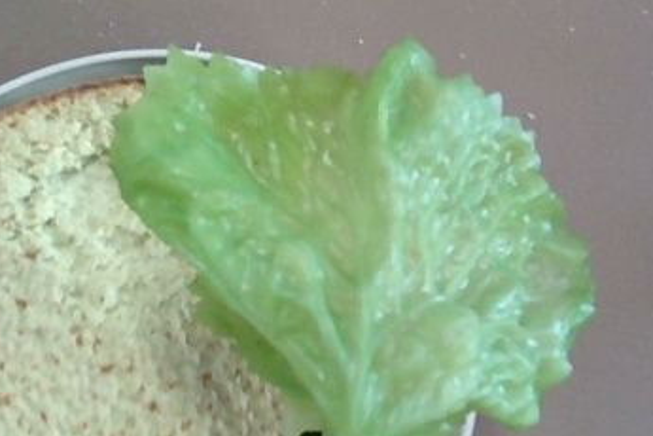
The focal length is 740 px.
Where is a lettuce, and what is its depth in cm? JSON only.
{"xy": [383, 249], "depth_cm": 14.8}
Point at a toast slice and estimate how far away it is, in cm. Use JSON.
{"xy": [105, 414], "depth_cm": 21.3}
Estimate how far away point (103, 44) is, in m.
0.271
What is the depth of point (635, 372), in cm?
26.2
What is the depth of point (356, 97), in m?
0.168
